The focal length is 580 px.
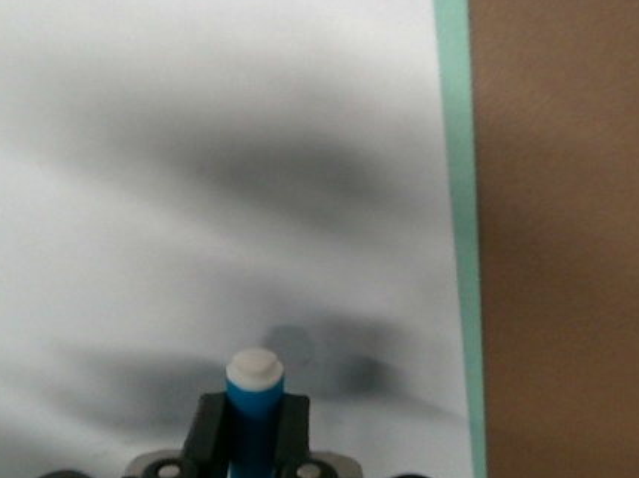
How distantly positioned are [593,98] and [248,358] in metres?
0.128

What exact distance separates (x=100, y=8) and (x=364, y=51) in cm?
7.9

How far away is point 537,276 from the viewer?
0.189m

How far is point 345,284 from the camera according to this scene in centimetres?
18.7

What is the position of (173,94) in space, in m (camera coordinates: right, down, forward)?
(-0.044, -0.044, 0.171)

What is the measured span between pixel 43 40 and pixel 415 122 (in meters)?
0.114

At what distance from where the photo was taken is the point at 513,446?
0.206m

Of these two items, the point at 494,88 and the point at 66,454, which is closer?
the point at 494,88

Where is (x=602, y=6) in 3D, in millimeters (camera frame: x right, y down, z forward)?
(82, -68, 168)

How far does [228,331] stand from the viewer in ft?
0.626

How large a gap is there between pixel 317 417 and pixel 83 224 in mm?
101

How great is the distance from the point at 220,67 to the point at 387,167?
0.059 m

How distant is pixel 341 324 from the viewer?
7.52 inches

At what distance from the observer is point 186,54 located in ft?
0.551

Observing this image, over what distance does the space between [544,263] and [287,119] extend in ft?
0.310

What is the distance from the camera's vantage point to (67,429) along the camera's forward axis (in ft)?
0.655

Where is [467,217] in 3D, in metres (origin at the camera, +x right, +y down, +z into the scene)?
(0.046, -0.007, 0.183)

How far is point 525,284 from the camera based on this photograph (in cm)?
19.0

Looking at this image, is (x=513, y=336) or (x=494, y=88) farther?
(x=513, y=336)

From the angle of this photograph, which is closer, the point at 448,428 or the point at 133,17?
the point at 133,17

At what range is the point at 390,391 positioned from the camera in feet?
0.648
